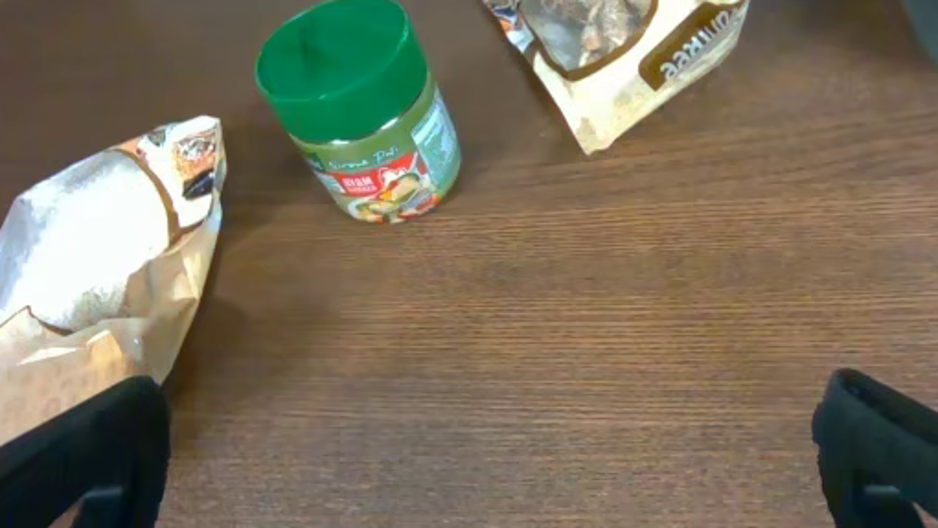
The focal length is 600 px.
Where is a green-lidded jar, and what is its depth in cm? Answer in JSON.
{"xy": [343, 76], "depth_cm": 23.0}
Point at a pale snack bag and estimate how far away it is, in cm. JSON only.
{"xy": [620, 13], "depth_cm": 29.4}
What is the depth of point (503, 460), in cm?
21.0
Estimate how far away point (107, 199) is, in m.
0.274
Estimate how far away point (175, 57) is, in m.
0.419
